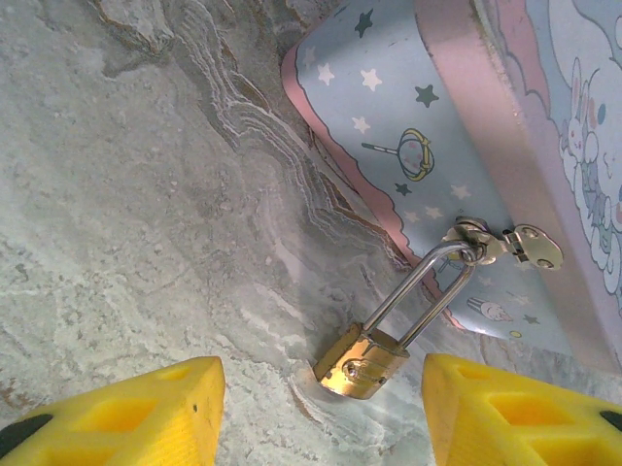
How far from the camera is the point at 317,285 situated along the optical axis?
5.82 inches

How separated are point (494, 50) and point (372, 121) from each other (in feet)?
0.15

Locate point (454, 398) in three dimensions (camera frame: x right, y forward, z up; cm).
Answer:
(2.7, 7.3, -3.2)

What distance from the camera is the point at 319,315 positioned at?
14.9 centimetres

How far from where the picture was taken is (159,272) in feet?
0.37

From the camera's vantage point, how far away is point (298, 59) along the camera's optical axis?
124mm

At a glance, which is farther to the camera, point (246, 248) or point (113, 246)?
point (246, 248)

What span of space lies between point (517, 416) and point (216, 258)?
91mm

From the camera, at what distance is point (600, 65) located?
117 mm

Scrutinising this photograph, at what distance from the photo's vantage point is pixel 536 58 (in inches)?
3.59

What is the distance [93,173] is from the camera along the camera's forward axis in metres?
0.10

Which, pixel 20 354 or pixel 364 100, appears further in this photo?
pixel 364 100

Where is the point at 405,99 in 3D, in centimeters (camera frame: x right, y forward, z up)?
(2.5, 10.6, 3.7)

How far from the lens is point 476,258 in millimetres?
135

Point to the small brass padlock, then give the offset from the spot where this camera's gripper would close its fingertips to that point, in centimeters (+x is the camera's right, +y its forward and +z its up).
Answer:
[362,362], offset (1.6, 4.6, -1.2)

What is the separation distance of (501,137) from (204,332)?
0.10m

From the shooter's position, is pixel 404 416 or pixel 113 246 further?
pixel 404 416

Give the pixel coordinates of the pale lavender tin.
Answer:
[428,127]

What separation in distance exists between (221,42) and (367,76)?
4.9cm
